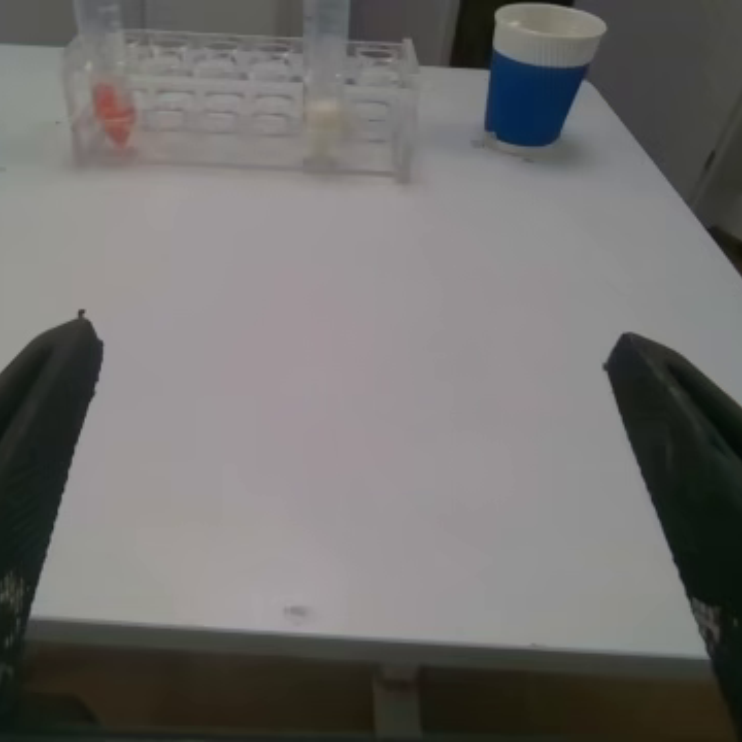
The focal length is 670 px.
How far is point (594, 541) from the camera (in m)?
0.266
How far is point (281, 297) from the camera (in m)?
0.374
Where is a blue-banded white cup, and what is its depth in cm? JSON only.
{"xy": [524, 89], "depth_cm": 47.8}
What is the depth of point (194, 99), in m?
0.465
